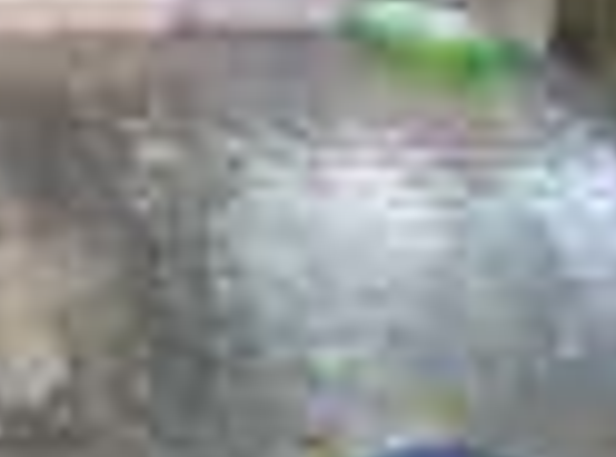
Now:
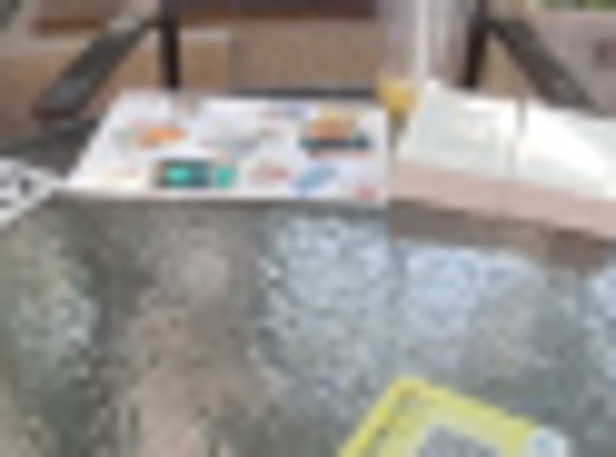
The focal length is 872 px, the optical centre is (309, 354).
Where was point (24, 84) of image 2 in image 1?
out of view
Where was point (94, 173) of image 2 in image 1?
out of view
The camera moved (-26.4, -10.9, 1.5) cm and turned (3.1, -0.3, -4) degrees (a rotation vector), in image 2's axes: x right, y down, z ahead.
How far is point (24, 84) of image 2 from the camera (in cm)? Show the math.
Same point in image 1: out of view, so can't triangulate
Depth by eye ≈ 205.5 cm
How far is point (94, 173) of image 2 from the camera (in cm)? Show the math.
Same point in image 1: out of view, so can't triangulate
Depth by eye ≈ 56.1 cm
